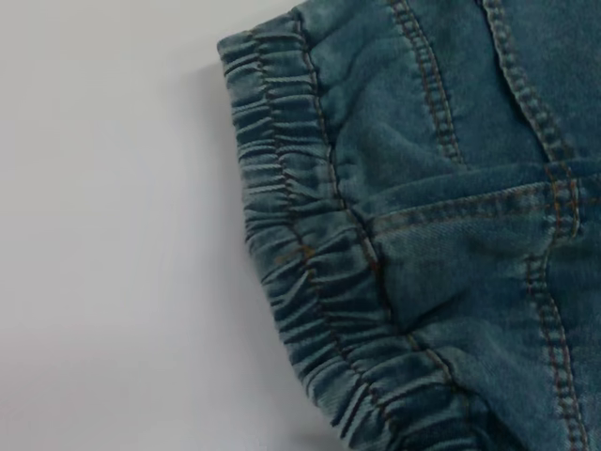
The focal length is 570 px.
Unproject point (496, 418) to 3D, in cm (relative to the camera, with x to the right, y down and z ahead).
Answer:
(8.8, 8.3, 25.0)

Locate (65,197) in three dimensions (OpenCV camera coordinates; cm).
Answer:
(-13.1, -1.8, 33.0)

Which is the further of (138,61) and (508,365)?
(138,61)

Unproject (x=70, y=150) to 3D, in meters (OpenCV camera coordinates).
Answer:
(-0.132, -0.046, 0.341)

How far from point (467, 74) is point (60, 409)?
11.04 inches

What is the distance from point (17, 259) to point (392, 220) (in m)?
0.21

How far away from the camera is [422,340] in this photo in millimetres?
269

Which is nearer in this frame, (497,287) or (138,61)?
(497,287)

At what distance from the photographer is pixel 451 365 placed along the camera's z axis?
257 millimetres

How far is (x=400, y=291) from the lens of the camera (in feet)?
0.91

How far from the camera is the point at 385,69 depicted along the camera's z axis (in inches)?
12.91

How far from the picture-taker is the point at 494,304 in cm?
27.4

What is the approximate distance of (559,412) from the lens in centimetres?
25.6

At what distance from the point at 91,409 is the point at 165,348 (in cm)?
4.6

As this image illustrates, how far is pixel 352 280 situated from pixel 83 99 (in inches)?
7.98

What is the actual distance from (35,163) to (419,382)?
0.818 feet

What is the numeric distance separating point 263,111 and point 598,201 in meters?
0.18

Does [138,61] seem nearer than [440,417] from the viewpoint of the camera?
No

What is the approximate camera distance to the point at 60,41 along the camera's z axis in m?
0.37

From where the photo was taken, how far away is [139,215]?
0.32 m

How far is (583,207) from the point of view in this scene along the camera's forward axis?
277 millimetres
